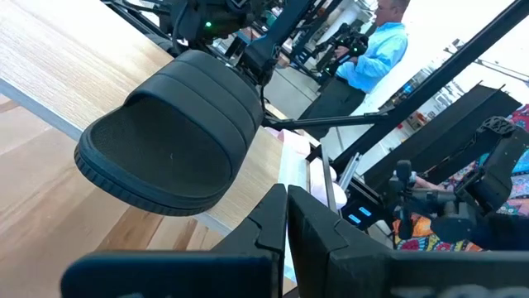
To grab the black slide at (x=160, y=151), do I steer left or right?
left
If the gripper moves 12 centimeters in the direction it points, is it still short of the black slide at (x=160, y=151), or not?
no
